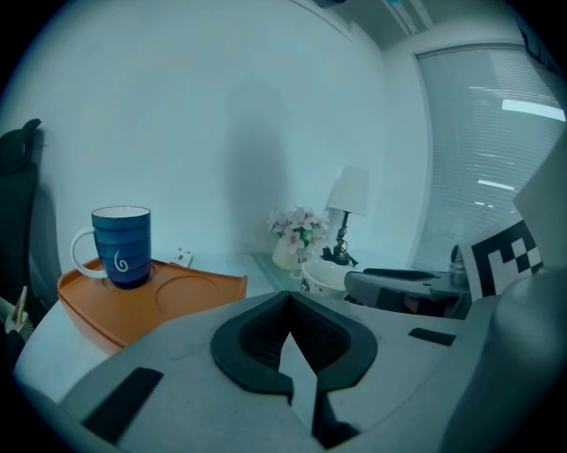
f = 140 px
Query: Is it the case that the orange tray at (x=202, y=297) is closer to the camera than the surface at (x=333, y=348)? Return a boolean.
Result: False
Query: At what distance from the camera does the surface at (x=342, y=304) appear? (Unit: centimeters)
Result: About 8.3 cm from the camera.
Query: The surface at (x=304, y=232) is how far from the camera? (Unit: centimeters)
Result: It's about 33.2 cm away.
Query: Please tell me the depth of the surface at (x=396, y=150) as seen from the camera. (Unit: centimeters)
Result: The surface at (x=396, y=150) sits about 65.0 cm away.
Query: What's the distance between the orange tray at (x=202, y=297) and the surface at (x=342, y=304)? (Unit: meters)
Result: Estimated: 0.160 m.
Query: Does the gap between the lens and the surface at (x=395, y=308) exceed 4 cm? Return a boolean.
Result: True
